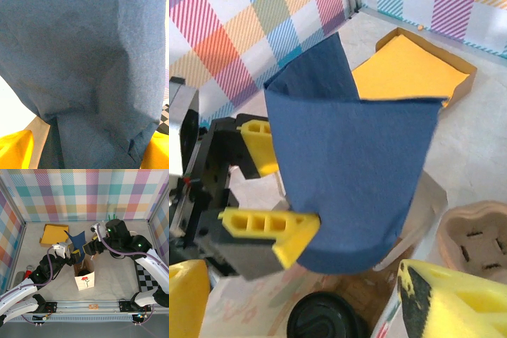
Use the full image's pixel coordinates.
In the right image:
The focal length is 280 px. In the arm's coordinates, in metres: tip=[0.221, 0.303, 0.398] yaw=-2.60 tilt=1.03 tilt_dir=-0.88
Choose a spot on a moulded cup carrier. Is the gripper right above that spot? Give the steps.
Moulded cup carrier: pixel (481, 243)
Spot straight below the gripper: (361, 321)
Error right in the picture ≈ 0.171 m
Error up in the picture ≈ 0.092 m
Picture right, in the arm's axes = (cos(yaw), sin(yaw)) = (cos(-2.60), sin(-2.60)) = (-0.857, -0.516)
Picture up, in the arm's axes = (-sin(yaw), cos(yaw)) = (0.516, -0.857)
Move = error right · picture right + error up · picture up = 0.171 · (-0.857, -0.516) + 0.092 · (0.516, -0.857) = (-0.099, -0.167) m
Target = tip + move = (0.221, 0.303) + (-0.099, -0.167) = (0.122, 0.136) m
Distance to move = √((-0.099)² + (-0.167)²) = 0.194 m
Lined up (within 0.02 m)? 0.194 ≥ 0.02, so no
